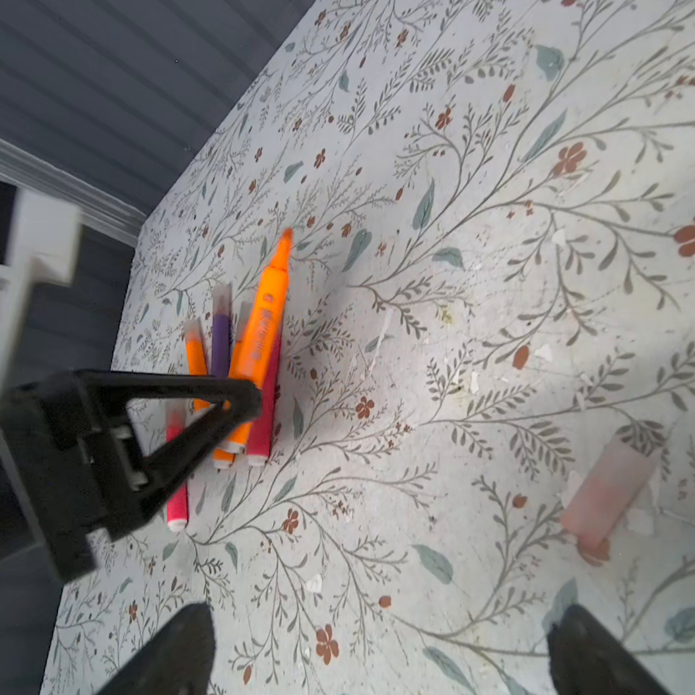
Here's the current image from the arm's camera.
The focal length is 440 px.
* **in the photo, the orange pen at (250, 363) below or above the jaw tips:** above
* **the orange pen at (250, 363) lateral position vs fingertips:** 7.0 cm to the left
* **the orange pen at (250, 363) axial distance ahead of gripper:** 15.9 cm
